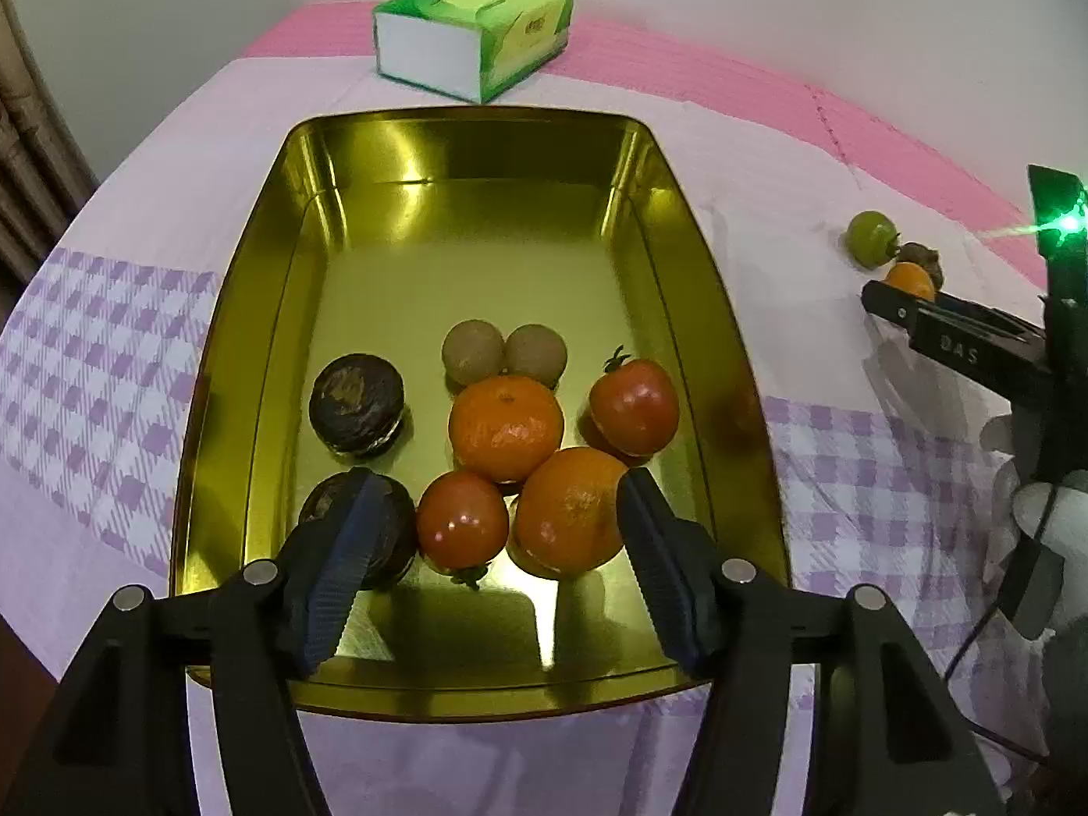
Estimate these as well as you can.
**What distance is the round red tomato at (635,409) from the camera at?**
159 mm

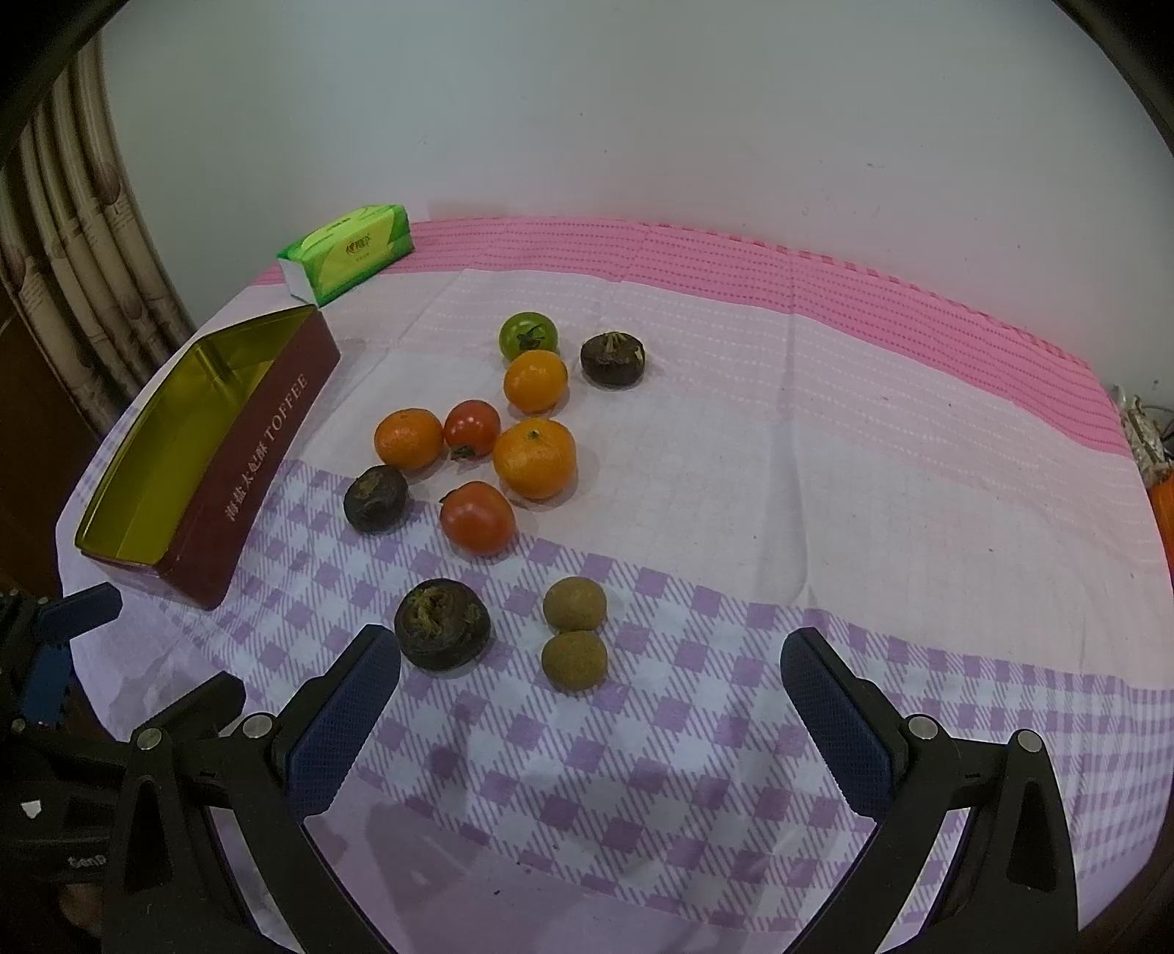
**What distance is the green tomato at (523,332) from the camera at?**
266 mm

